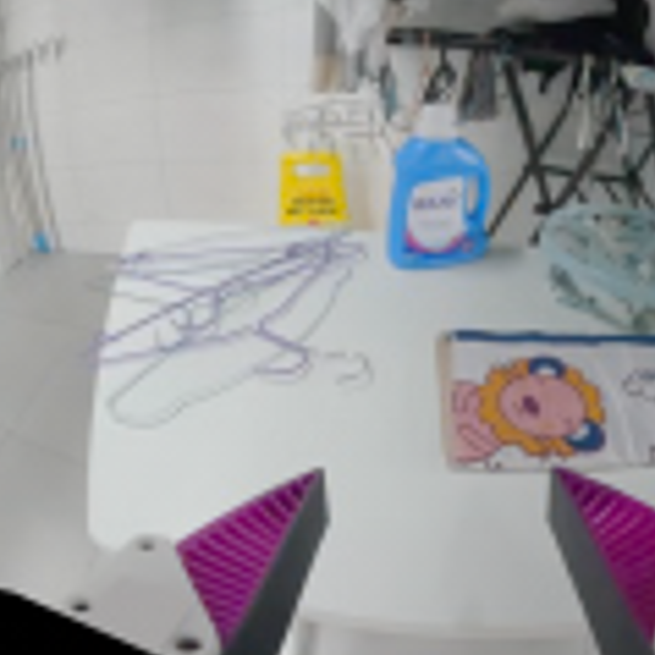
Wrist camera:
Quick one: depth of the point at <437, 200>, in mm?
About 619 mm.
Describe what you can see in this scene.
A white table holds a heap of thin hangers, a blue bottle with a white cap, and a folded cloth with a cartoon lion on it. A yellow item stands near the back, and a dark folding rack with things hanging from it is behind the table. Two gripper fingers with magenta ridged surfaces reach in from the bottom.
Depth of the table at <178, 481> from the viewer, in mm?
About 390 mm.
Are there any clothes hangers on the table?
Yes, there is a pile of thin hangers on the left side of the table.
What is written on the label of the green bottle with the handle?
The bottle with the handle is blue, not green, and the writing on its label is too blurry to read.
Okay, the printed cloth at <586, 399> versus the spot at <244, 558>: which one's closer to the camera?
The spot at <244, 558>.
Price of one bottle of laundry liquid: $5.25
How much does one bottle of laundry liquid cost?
One bottle of laundry liquid costs $5.25.
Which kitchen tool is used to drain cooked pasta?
A colander
